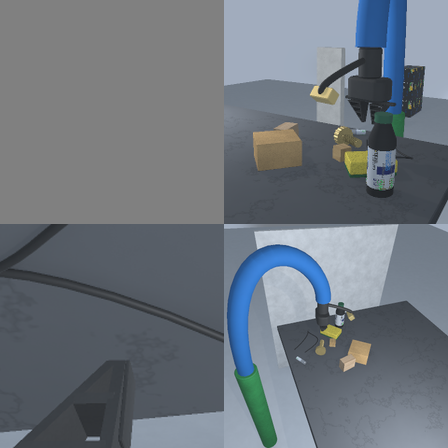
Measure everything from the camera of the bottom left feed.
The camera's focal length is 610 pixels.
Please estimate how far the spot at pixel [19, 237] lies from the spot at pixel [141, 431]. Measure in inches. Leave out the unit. 70.7
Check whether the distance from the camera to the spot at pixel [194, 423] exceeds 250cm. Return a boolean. False
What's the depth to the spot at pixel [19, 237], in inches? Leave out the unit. 8.8
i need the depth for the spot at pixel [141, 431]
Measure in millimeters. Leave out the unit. 1985
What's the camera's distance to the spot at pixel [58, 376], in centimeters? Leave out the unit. 31.0
